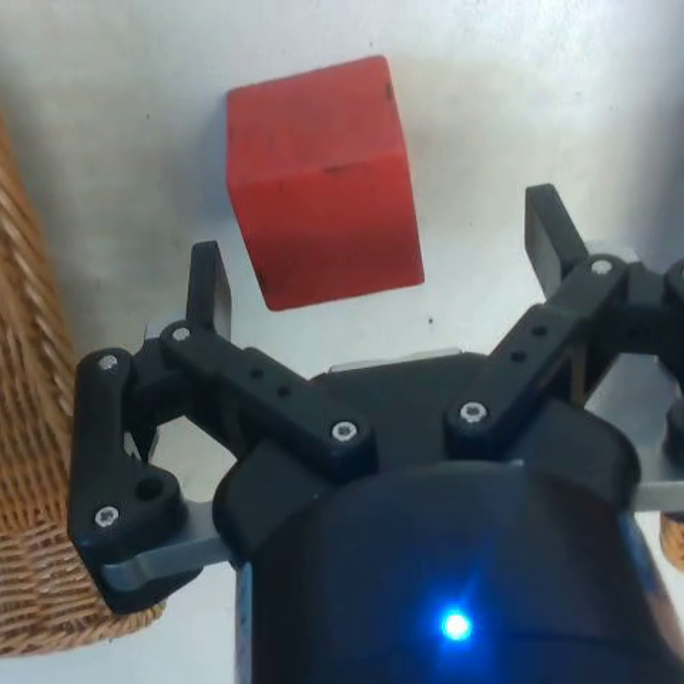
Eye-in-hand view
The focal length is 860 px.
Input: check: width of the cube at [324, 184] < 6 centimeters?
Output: Yes
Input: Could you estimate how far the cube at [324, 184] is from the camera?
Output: The cube at [324, 184] lies at roughly 23.4 centimeters from the camera.
